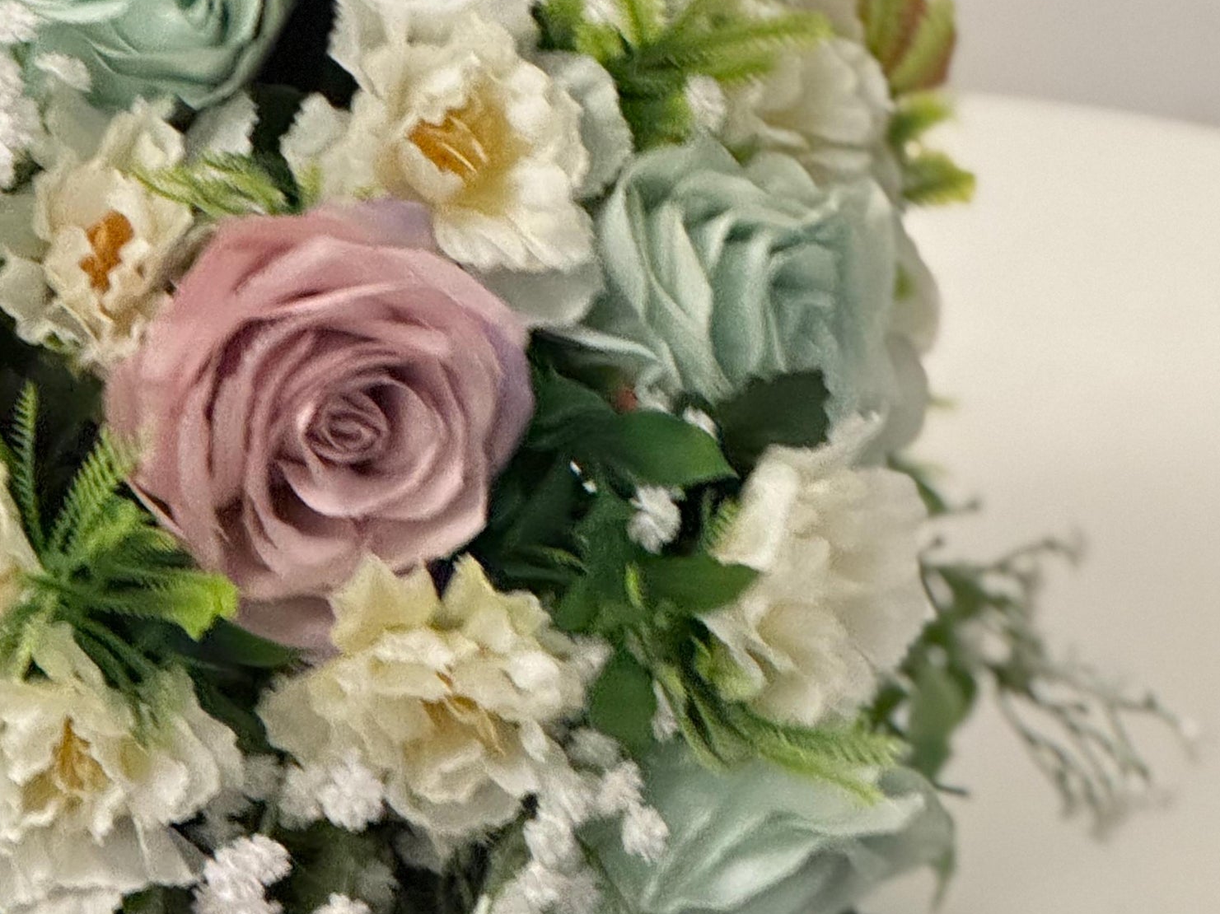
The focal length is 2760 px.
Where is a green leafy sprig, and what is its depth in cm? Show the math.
Location: (100, 571)
Edges: (22, 392), (157, 678)
Size in pixels = sqrt((157 - 22)**2 + (678 - 392)**2) = 316 px
Real size ~ 5.4 cm
Distance from the camera = focal length * real size / size in pixels = 2760 * 5.4 / 316 = 47.2 cm
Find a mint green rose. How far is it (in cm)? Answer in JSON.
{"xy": [759, 862], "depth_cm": 50.3}
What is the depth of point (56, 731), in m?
0.467
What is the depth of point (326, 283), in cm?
46.3
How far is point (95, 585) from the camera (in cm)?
47.3
